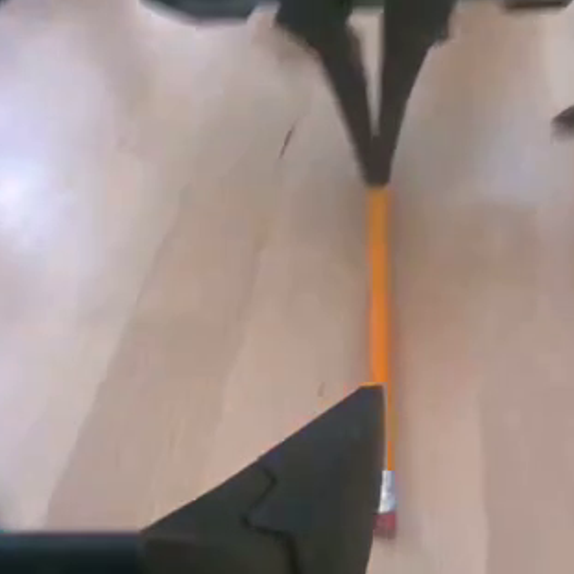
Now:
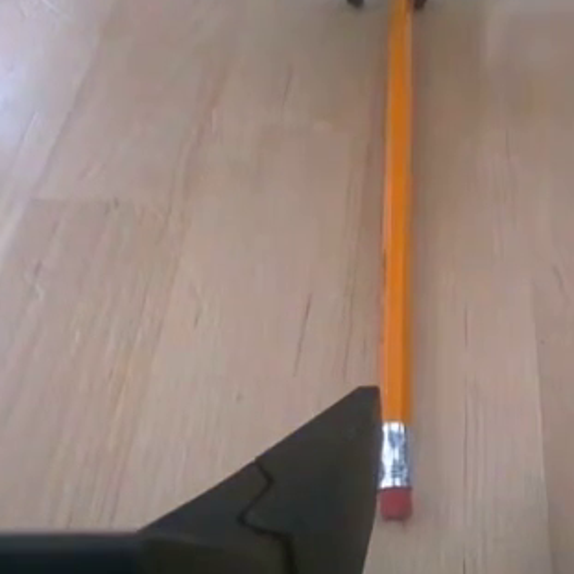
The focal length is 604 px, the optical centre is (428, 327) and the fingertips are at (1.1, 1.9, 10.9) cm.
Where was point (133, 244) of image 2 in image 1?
[202, 354]
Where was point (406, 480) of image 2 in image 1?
[393, 507]
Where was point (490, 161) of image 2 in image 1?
[447, 290]
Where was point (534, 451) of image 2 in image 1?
[480, 495]
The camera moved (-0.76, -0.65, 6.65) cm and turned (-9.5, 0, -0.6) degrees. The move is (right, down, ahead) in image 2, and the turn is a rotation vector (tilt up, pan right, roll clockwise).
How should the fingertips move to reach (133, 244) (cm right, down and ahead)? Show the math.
Same point in image 1: (202, 354)
Lens distortion: small
Corrected for the turn = (202, 354) rotated by (9.5, 0, 0.6) degrees = (201, 251)
Shift in x = 201 − 133 = 68 px
Pixels from centre = 201 − 428 = -227 px
Depth = (focal length × move right − pixels from centre × move ahead) ÷ shift = (604 × (-0.76) − (-227) × 6.65) ÷ 68 = (-459.04 − (-1509.55)) ÷ 68 = 1050.51 ÷ 68 = 15.4 cm
Right of the camera = (x − centre x) × depth ÷ focal length = (133 − 428) × 15.4 ÷ 604 = -7.5 cm
Down from the camera = (y − centre y) × depth ÷ focal length = (244 − 327) × 15.4 ÷ 604 = -2.1 cm
From the fingertips = (right, down, depth) − fingertips = (-7.5, -2.1, 15.4) − (1.1, 1.9, 10.9) = (-8.6, -4.0, 4.5) cm
Between the fingers? no
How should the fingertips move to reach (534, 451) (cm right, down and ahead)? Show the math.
Same point in image 1: (480, 495)
Lens distortion: small
Corrected for the turn = (480, 495) rotated by (9.5, 0, 0.6) degrees = (477, 391)
Shift in y = 391 − 451 = -60 px
Pixels from centre = 391 − 327 = 64 px
Depth = (focal length × move down − pixels from centre × move ahead) ÷ shift = (604 × (-0.65) − 64 × 6.65) ÷ (-60) = (-392.6 − 425.6) ÷ (-60) = -818.2 ÷ (-60) = 13.6 cm
Right of the camera = (x − centre x) × depth ÷ focal length = (534 − 428) × 13.6 ÷ 604 = 2.4 cm
Down from the camera = (y − centre y) × depth ÷ focal length = (451 − 327) × 13.6 ÷ 604 = 2.8 cm
From the fingertips = (right, down, depth) − fingertips = (2.4, 2.8, 13.6) − (1.1, 1.9, 10.9) = (1.3, 0.9, 2.7) cm
Between the fingers? no
